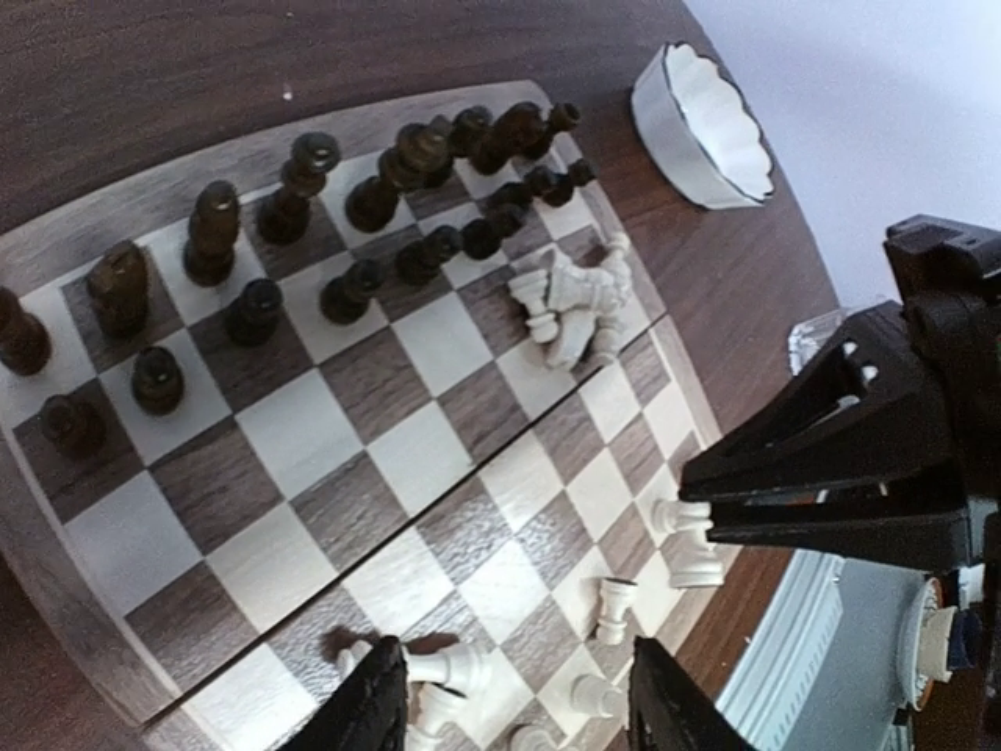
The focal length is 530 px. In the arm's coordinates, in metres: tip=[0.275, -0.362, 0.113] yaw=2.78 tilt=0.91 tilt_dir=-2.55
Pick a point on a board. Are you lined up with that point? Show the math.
Board: at (185, 546)
Going straight down, the gripper lands at: (375, 611)
Offset right in the image ≈ -0.059 m
Offset up in the image ≈ 0.017 m
Image right, in the arm's axes = (cos(yaw), sin(yaw)) = (cos(2.78), sin(2.78)) = (-0.935, 0.354)
Image up, in the arm's axes = (-sin(yaw), cos(yaw)) = (-0.354, -0.935)
Move = offset right × image right + offset up × image up = -0.059 × (-0.935, 0.354) + 0.017 × (-0.354, -0.935) = (0.049, -0.037) m
New position = tip + move = (0.275, -0.362) + (0.049, -0.037) = (0.324, -0.399) m
Length of the move = √(0.049² + (-0.037)²) = 0.061 m
Lined up (within 0.02 m)? 0.061 ≥ 0.02, so no
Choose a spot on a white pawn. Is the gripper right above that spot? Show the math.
White pawn: at (617, 590)
Going straight down, the gripper lands at: (375, 611)
Offset right in the image ≈ 0.105 m
Offset up in the image ≈ 0.001 m
Image right, in the arm's axes = (cos(yaw), sin(yaw)) = (cos(2.78), sin(2.78)) = (-0.935, 0.354)
Image up, in the arm's axes = (-sin(yaw), cos(yaw)) = (-0.354, -0.935)
Move = offset right × image right + offset up × image up = 0.105 × (-0.935, 0.354) + 0.001 × (-0.354, -0.935) = (-0.099, 0.036) m
New position = tip + move = (0.275, -0.362) + (-0.099, 0.036) = (0.176, -0.326) m
Length of the move = √((-0.099)² + 0.036²) = 0.105 m
Lined up (within 0.02 m)? 0.105 ≥ 0.02, so no
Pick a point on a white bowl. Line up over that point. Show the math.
White bowl: at (704, 165)
Going straight down, the gripper lands at: (375, 611)
Offset right in the image ≈ 0.189 m
Offset up in the image ≈ 0.252 m
Image right, in the arm's axes = (cos(yaw), sin(yaw)) = (cos(2.78), sin(2.78)) = (-0.935, 0.354)
Image up, in the arm's axes = (-sin(yaw), cos(yaw)) = (-0.354, -0.935)
Move = offset right × image right + offset up × image up = 0.189 × (-0.935, 0.354) + 0.252 × (-0.354, -0.935) = (-0.266, -0.169) m
New position = tip + move = (0.275, -0.362) + (-0.266, -0.169) = (0.009, -0.531) m
Length of the move = √((-0.266)² + (-0.169)²) = 0.315 m
Already lined up (within 0.02 m)? 0.315 ≥ 0.02, so no
